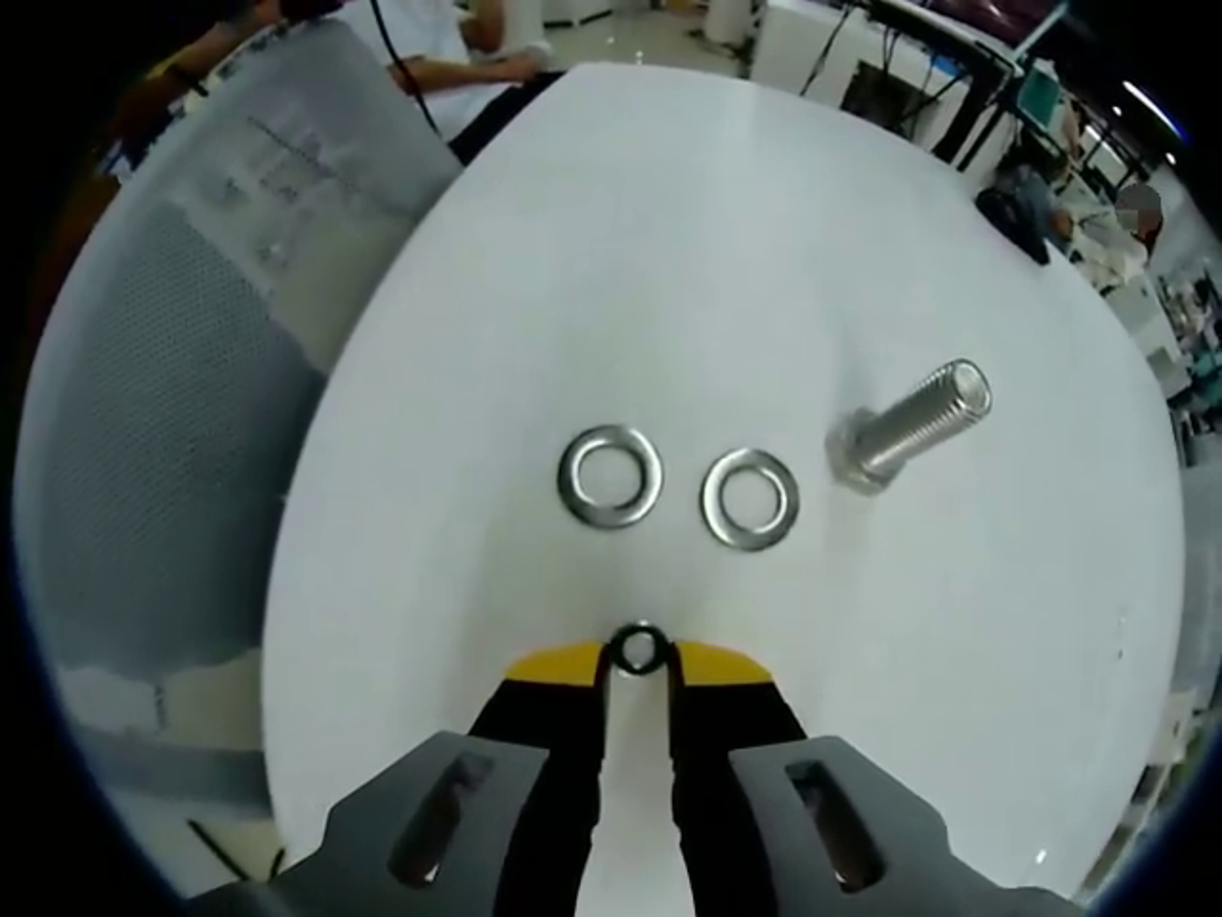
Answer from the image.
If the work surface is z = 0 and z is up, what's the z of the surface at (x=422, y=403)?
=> 0.0 centimeters
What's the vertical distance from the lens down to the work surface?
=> 13.3 centimeters
